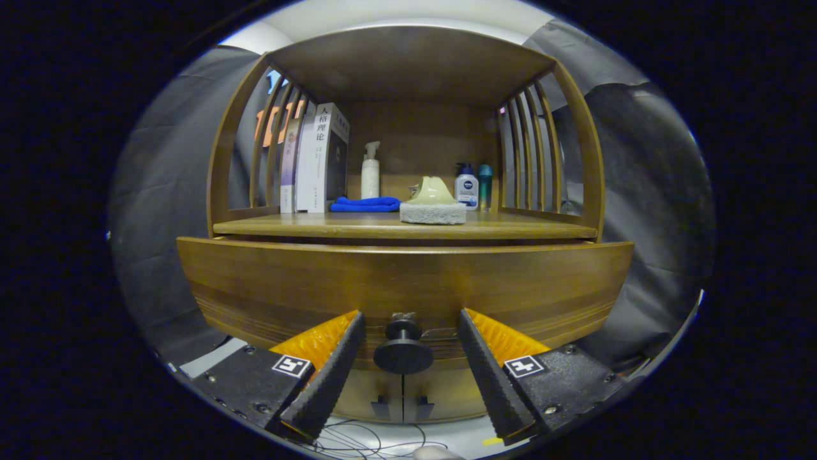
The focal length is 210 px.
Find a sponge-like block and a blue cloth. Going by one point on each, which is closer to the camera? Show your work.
Sponge-like block: pixel (447, 214), depth ≈ 20.2 cm
Blue cloth: pixel (384, 203), depth ≈ 39.5 cm
Depths: 20.2 < 39.5
Closer to the camera: sponge-like block
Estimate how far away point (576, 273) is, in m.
0.153
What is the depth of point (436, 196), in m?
0.211
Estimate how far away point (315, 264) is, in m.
0.136
